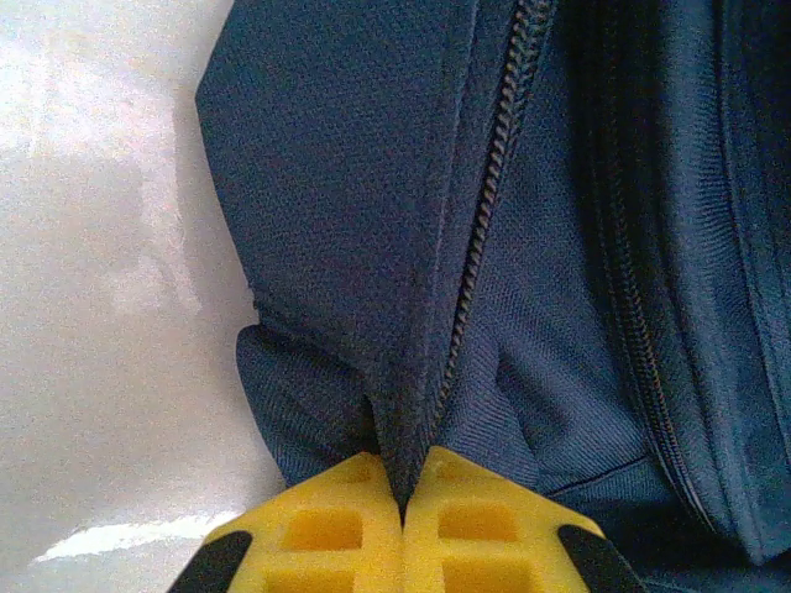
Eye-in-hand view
(1) do i go right to grab the zipper located at 512,108?
A: Yes
B: No
Solution: A
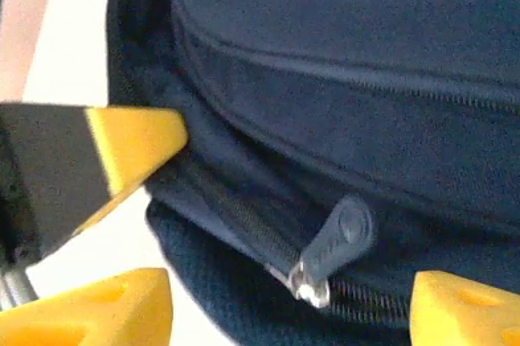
(2) do i go right to grab the bag located at 417,12?
A: Yes
B: No
Solution: A
